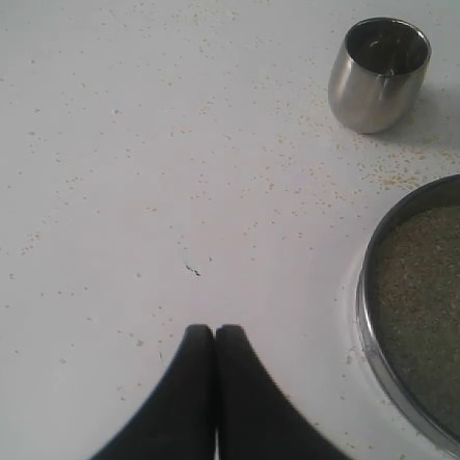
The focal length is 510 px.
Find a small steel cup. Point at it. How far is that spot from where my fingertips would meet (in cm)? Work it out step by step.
Where the fingertips would meet: at (212, 362), depth ≈ 12.0 cm
Small steel cup: at (363, 80), depth ≈ 40.1 cm
Ahead = object depth − fingertip depth = 40.1 − 12.0 = 28.1 cm
Right of the fingertips ≈ 12.2 cm
Down from the fingertips ≈ -14.6 cm
Distance = √(ahead² + right² + down²) = √(28.1² + 12.2² + (-14.6)²) = 33.9 cm
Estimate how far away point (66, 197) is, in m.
0.438
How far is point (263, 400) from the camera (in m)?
0.083
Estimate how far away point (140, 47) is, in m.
0.524
